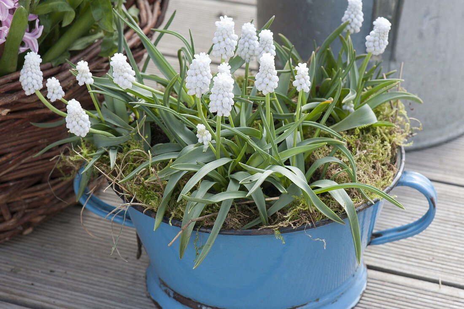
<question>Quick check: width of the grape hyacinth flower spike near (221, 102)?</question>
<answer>0.019 m</answer>
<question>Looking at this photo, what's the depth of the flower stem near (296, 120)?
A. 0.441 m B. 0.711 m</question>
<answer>B.</answer>
